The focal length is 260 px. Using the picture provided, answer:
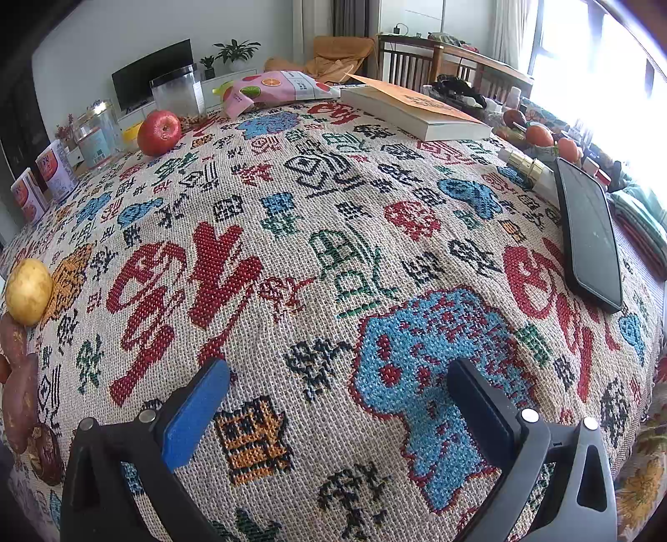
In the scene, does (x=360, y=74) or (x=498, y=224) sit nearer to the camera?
(x=498, y=224)

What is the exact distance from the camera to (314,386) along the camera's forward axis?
4.26 inches

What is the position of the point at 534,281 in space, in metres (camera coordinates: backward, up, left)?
(-0.140, 0.004, -0.137)

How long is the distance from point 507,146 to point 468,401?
390 mm

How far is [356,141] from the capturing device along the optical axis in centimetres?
24.7

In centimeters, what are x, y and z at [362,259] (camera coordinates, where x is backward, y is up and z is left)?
(-14.7, 1.6, -1.4)

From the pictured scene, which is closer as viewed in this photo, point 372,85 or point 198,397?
point 198,397

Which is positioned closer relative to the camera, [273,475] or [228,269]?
[273,475]

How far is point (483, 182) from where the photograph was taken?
208 mm

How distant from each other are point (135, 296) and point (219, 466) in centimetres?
12.3

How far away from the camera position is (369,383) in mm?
109

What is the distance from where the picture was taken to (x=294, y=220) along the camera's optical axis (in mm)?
169

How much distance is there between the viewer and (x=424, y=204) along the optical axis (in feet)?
0.596

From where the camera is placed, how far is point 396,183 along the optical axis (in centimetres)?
19.4

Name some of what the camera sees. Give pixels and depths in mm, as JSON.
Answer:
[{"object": "book", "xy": [417, 111], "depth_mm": 251}]

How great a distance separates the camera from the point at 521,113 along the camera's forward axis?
0.418m

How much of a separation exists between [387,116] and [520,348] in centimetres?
31.6

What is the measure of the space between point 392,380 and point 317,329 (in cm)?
4.3
